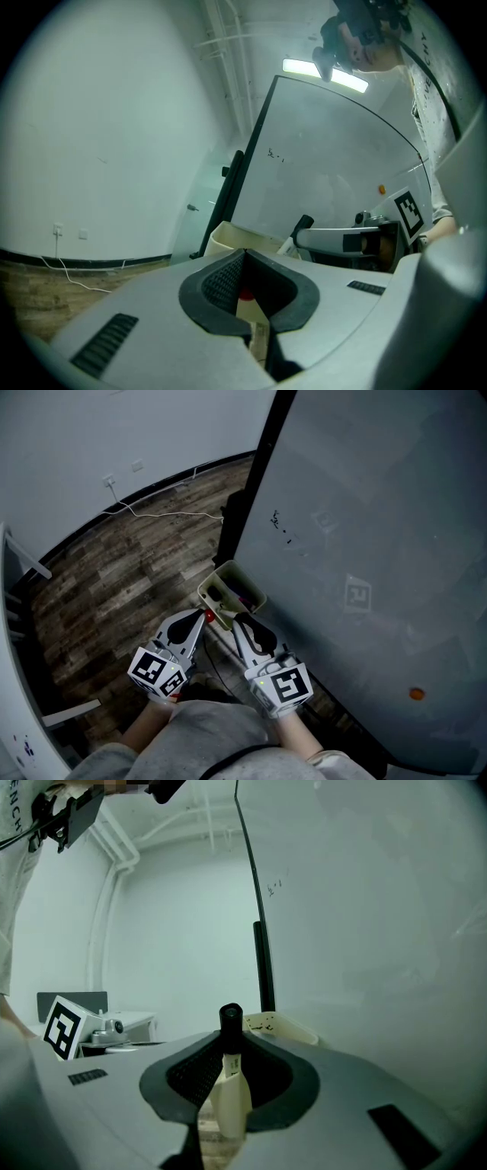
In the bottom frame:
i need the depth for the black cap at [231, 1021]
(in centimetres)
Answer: Roughly 10cm
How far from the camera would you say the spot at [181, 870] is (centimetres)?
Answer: Roughly 153cm
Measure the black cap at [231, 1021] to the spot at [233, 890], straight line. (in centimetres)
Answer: Roughly 191cm
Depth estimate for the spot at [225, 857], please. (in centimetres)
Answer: Roughly 160cm
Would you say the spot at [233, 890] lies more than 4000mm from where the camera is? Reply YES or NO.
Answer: NO
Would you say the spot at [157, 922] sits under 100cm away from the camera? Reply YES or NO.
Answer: NO
